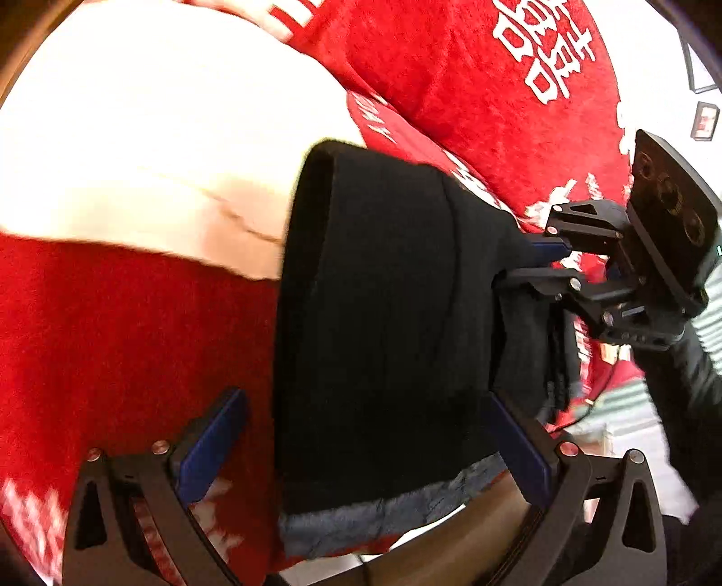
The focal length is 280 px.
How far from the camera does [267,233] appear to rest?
14.0 centimetres

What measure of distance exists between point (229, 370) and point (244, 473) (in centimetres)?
4.6

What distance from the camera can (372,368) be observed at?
0.321 ft

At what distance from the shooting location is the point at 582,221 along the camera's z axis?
156mm

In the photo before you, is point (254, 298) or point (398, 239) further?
point (254, 298)

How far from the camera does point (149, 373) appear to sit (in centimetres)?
8.3

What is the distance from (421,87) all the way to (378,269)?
0.385 metres

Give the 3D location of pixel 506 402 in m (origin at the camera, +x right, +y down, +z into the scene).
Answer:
(0.052, 0.035, 0.088)

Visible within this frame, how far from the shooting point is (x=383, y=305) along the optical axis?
0.098m

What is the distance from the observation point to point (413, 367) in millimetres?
102

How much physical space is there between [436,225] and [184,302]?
0.358ft

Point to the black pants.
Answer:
[384, 315]

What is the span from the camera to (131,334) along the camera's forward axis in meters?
0.081

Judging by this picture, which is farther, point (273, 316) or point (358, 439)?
point (273, 316)

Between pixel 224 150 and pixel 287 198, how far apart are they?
0.053m

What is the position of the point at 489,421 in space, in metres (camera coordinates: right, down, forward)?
(0.050, 0.045, 0.096)

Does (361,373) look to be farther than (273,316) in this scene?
No

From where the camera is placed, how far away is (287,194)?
0.514 feet

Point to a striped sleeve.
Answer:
[709, 325]
